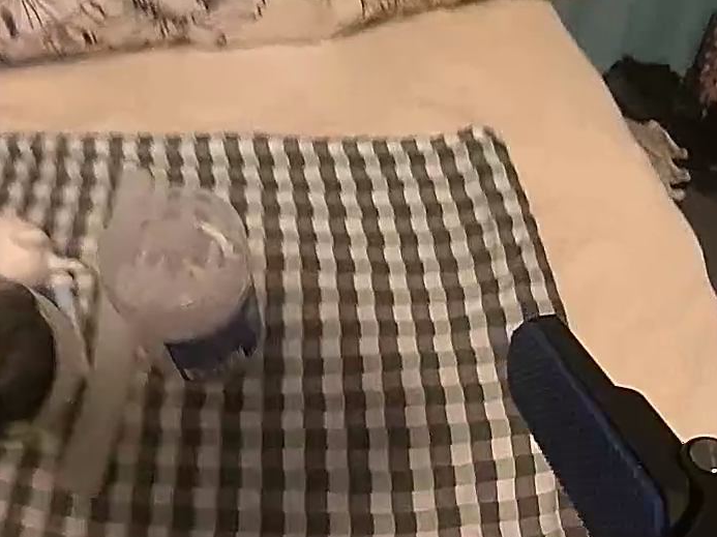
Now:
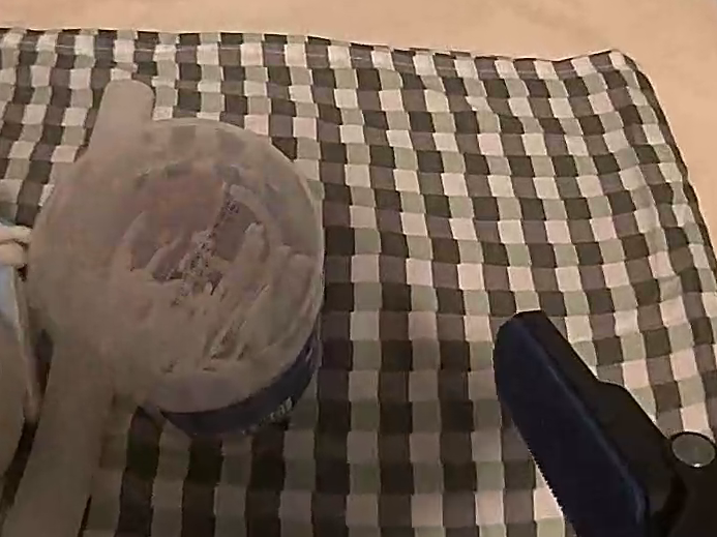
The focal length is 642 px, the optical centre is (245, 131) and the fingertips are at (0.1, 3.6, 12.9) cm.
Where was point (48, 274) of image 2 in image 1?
[90, 288]
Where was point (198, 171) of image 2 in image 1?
[180, 212]
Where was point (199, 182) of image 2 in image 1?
[181, 218]
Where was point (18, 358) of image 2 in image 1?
[75, 339]
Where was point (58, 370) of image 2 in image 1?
[100, 348]
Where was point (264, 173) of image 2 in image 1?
[226, 222]
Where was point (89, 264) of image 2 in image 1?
[116, 279]
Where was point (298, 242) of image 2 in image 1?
[247, 263]
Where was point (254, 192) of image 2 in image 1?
[219, 232]
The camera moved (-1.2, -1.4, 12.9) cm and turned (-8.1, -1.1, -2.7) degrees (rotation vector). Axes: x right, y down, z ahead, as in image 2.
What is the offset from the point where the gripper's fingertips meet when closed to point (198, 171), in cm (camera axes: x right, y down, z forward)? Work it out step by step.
In image 1: (180, 212)
Lens distortion: small
Without the rotation = (180, 212) rotated by (8.1, 1.1, 2.7) degrees = (191, 118)
Disparity in y = 118 - 171 = -53 px
Pixels from centre = 118 - 131 = -13 px
Depth = (focal length · move down - pixels from centre · move ahead) / disparity = (642 · (-1.4) - (-13) · 12.9) / (-53) = (-898.8 - (-167.7)) / (-53) = -731.1 / (-53) = 13.8 cm
Right of the camera = (x - centre x) · depth / focal length = (198 - 245) · 13.8 / 642 = -1.0 cm
Down from the camera = (y - centre y) · depth / focal length = (171 - 131) · 13.8 / 642 = 0.9 cm
Offset = (right, down, depth) - fingertips = (-1.0, 0.9, 13.8) - (0.1, 3.6, 12.9) = (-1.1, -2.7, 0.9) cm
If I closed now, would that point be between the fingertips? no
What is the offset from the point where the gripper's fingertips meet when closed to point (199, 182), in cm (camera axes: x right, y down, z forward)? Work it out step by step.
In image 1: (181, 218)
Lens distortion: small
Without the rotation = (181, 218) rotated by (8.1, 1.1, 2.7) degrees = (192, 124)
Disparity in y = 124 - 182 = -58 px
Pixels from centre = 124 - 131 = -7 px
Depth = (focal length · move down - pixels from centre · move ahead) / disparity = (642 · (-1.4) - (-7) · 12.9) / (-58) = (-898.8 - (-90.3)) / (-58) = -808.5 / (-58) = 13.9 cm
Right of the camera = (x - centre x) · depth / focal length = (199 - 245) · 13.9 / 642 = -1.0 cm
Down from the camera = (y - centre y) · depth / focal length = (182 - 131) · 13.9 / 642 = 1.1 cm
Offset = (right, down, depth) - fingertips = (-1.0, 1.1, 13.9) - (0.1, 3.6, 12.9) = (-1.1, -2.5, 1.0) cm
If I closed now, would that point be between the fingertips? no
